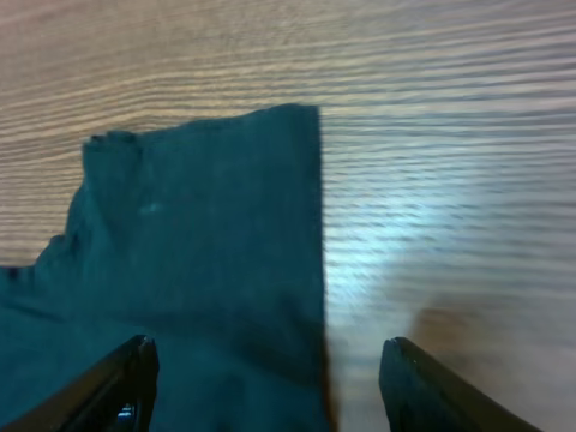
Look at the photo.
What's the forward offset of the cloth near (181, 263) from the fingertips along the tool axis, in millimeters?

~83 mm

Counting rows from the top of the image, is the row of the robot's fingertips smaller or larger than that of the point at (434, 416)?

smaller

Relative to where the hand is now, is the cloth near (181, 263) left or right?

left

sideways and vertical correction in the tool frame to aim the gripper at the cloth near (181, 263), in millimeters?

left by 40 mm / down by 25 mm

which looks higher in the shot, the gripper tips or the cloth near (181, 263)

the cloth near (181, 263)

